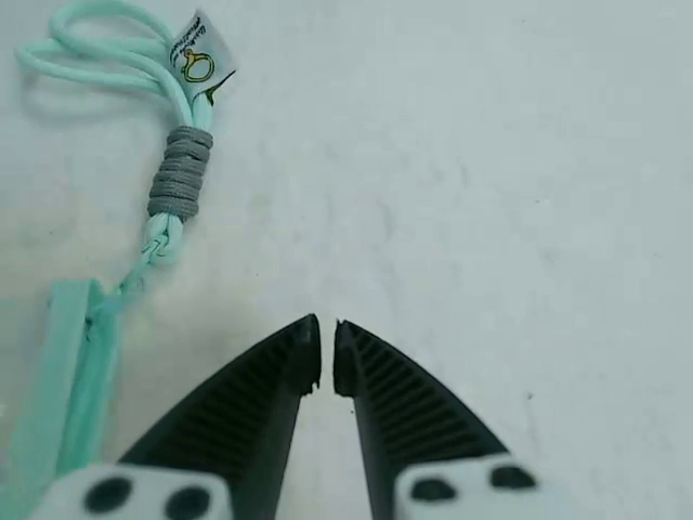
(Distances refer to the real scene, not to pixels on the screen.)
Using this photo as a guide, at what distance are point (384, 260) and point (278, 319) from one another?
0.045 m

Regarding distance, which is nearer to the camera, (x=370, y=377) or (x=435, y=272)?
(x=370, y=377)

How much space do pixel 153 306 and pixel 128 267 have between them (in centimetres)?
1.8

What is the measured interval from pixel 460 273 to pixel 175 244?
0.106 metres

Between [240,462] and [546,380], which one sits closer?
[240,462]

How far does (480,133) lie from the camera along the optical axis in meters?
0.202

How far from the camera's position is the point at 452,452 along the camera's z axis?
0.281 feet

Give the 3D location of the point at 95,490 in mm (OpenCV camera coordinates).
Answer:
(-39, 34, 73)

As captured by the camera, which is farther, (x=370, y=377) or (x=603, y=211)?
(x=603, y=211)

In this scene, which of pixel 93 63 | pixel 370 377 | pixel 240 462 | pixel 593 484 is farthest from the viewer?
pixel 93 63

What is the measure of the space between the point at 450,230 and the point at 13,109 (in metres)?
0.183

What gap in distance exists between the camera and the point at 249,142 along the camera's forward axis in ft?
0.646

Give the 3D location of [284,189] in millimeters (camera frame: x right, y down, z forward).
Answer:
(-29, -28, 191)

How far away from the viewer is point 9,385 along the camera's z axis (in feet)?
0.539

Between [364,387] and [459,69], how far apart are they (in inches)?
6.17

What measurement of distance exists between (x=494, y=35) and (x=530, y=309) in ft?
0.408

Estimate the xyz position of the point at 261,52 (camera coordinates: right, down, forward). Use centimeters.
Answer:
(-4.1, -8.9, 21.0)

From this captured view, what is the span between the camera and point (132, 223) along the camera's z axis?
18.4cm

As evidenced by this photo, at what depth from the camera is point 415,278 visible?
18.2 cm

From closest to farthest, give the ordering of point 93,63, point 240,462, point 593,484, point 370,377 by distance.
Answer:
point 240,462, point 370,377, point 593,484, point 93,63

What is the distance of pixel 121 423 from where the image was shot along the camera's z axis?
163 millimetres

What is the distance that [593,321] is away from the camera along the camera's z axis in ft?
0.588

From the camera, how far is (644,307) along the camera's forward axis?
0.182 metres
